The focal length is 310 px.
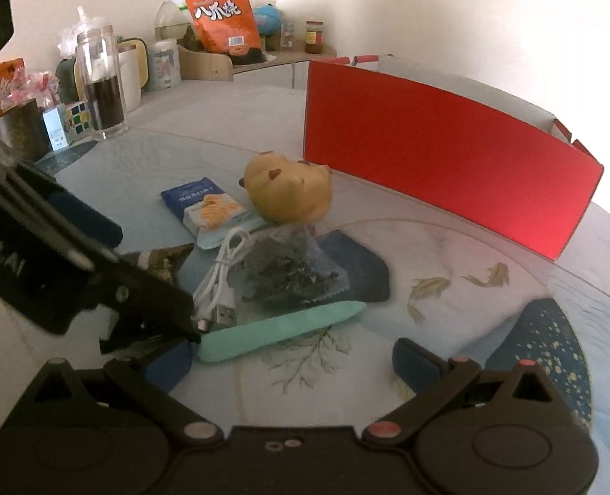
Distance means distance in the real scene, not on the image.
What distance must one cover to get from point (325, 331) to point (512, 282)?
0.518 feet

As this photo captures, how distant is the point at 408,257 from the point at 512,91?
3.385 ft

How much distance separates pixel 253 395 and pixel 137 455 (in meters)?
0.099

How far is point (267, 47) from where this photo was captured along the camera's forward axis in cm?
106.0

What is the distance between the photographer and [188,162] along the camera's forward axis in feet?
1.021

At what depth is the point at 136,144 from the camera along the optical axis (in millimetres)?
357

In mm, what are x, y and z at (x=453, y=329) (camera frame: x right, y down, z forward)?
(91, 49, 170)

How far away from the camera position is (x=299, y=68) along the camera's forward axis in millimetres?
890

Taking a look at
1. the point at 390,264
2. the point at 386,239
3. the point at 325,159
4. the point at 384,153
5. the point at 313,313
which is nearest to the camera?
the point at 313,313

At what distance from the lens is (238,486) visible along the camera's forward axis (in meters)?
0.039

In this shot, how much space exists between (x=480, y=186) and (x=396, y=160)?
7.9 centimetres

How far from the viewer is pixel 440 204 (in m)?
0.268

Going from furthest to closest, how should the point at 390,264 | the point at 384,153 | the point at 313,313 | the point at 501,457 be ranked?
the point at 384,153 > the point at 390,264 > the point at 313,313 > the point at 501,457

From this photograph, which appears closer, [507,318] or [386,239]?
[507,318]

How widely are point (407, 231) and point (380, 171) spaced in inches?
2.90

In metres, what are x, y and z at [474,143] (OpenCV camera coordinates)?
(0.137, -0.087, 0.216)

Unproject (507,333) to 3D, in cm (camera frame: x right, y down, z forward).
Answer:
(13.4, 5.4, 16.8)

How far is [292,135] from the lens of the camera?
37.6 centimetres

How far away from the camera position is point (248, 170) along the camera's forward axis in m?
0.226

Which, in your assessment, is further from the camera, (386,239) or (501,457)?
(386,239)

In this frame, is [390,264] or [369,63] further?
[369,63]

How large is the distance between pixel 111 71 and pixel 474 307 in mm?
511

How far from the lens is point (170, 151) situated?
33.3 centimetres
